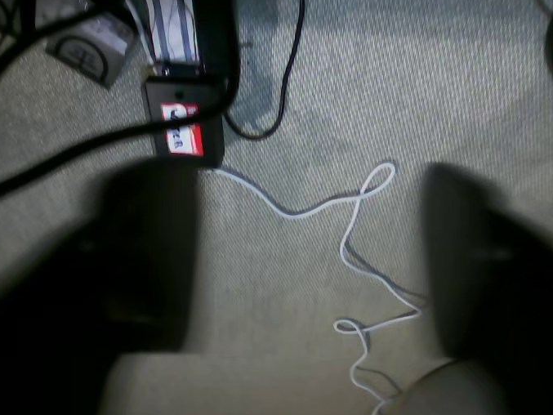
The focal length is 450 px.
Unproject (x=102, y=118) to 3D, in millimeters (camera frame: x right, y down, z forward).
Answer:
(-243, -123, 655)

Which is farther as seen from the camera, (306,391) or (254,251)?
(306,391)

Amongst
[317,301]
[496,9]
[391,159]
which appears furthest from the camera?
[317,301]

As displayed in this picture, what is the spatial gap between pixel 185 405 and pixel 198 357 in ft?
0.667

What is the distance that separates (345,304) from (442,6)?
1.765 ft

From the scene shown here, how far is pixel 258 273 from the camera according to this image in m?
0.810

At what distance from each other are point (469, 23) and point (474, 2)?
24 mm

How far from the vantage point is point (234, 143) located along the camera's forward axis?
661 mm

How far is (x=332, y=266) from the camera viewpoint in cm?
79.8

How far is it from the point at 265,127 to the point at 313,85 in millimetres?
89

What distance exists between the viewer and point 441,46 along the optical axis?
568 mm

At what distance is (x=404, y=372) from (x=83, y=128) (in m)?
0.819

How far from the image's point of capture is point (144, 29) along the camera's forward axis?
1.844ft

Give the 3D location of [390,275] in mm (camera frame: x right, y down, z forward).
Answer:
(212, 126, 810)

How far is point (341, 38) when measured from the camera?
0.568 metres

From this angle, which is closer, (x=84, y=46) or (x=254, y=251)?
(x=84, y=46)

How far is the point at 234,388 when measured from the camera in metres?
1.034

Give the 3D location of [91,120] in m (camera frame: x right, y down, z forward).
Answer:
(-0.258, -0.121, 0.657)

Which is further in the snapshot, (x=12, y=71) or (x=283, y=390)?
(x=283, y=390)

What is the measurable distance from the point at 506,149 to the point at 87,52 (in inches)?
23.19

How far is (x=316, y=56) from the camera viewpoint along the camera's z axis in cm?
58.3

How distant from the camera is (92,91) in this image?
63.3 centimetres

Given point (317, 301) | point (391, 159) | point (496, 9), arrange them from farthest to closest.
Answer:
1. point (317, 301)
2. point (391, 159)
3. point (496, 9)
